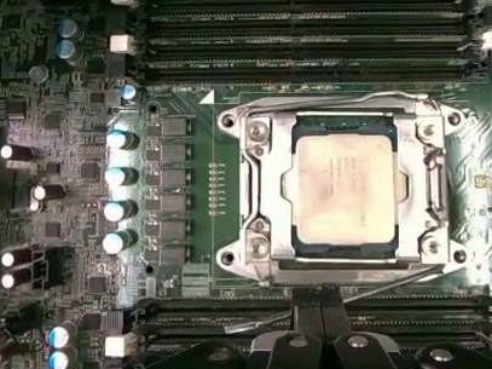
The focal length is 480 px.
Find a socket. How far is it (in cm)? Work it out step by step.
Location: (388, 97)
Opposite edges: (241, 191), (448, 185)
Apparent size = sqrt((448 - 241)^2 + (191 - 185)^2) = 207 px
Actual size: about 8.3 cm
Distance from the camera = focal length * actual size / apparent size = 480 * 8.3 / 207 = 19.2 cm
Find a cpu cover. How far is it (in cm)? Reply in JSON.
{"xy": [273, 189], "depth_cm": 19.1}
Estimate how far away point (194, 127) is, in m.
0.201
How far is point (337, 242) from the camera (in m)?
0.187
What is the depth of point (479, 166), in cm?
19.8
